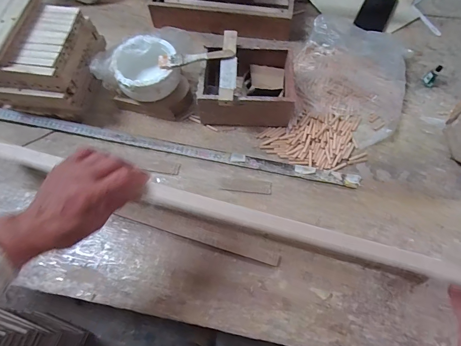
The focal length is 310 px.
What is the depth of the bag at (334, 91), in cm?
65.8
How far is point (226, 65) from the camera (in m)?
0.583
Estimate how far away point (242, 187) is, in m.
0.596
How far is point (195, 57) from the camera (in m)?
0.578
